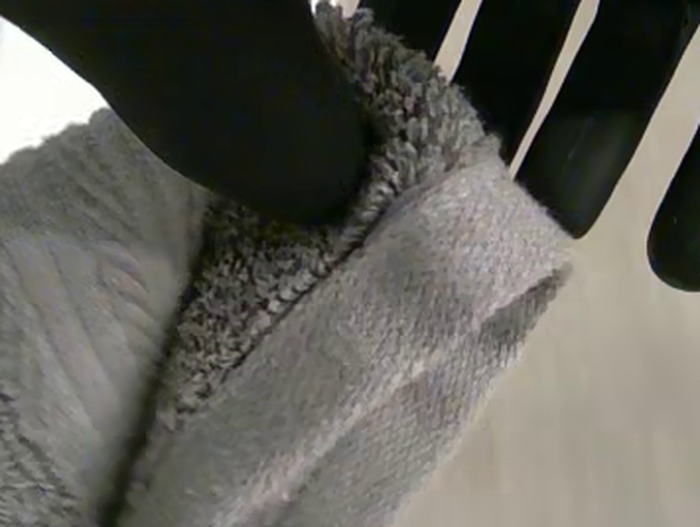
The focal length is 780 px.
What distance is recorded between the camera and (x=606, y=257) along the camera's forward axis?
1.994 feet

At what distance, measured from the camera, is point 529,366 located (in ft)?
1.98

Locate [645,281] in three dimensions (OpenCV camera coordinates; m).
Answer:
(0.233, 0.014, 0.590)

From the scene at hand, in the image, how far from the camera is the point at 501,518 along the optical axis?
0.57 metres

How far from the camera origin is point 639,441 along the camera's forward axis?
1.810 ft

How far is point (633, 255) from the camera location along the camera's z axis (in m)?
0.60

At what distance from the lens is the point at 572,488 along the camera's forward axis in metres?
0.56

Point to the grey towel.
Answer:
[324, 310]

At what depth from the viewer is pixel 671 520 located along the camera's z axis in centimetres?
52.6

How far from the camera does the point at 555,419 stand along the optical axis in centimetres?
58.0
